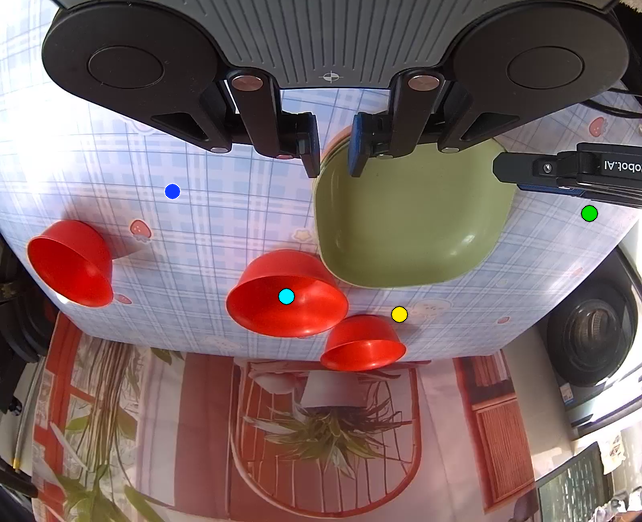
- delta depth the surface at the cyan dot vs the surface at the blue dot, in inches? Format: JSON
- {"estimate_in": 4.3}
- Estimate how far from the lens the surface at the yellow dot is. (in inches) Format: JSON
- {"estimate_in": 16.4}
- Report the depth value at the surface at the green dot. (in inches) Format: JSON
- {"estimate_in": 11.5}
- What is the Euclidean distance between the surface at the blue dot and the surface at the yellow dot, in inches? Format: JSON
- {"estimate_in": 13.1}
